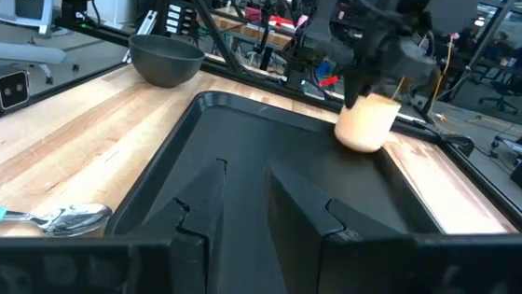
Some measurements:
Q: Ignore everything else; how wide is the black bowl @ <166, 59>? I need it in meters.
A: approx. 0.129 meters
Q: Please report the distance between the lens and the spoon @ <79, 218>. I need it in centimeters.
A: approx. 25.6 centimeters
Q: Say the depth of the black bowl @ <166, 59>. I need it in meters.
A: approx. 0.546 meters
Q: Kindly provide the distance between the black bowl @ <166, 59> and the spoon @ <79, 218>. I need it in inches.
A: approx. 13.8 inches
